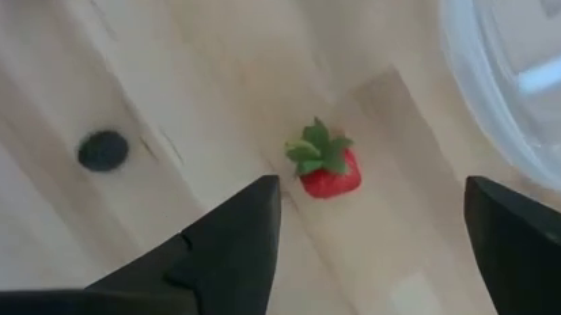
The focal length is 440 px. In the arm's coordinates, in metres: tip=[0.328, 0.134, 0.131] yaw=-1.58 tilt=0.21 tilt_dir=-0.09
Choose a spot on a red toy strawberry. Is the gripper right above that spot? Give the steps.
Red toy strawberry: at (328, 170)
Spot straight below the gripper: (355, 114)
Error right in the image ≈ -0.015 m
Error up in the image ≈ -0.024 m
Image right, in the arm's axes = (cos(yaw), sin(yaw)) = (cos(-1.58), sin(-1.58)) = (-0.009, -1.000)
Image up, in the arm's axes = (-sin(yaw), cos(yaw)) = (1.000, -0.009)
Move = error right · image right + error up · image up = -0.015 · (-0.009, -1.000) + (-0.024) · (1.000, -0.009) = (-0.024, 0.015) m
New position = tip + move = (0.328, 0.134) + (-0.024, 0.015) = (0.304, 0.149) m
Distance to move = √((-0.024)² + 0.015²) = 0.028 m
Lined up (within 0.02 m)? 0.028 ≥ 0.02, so no
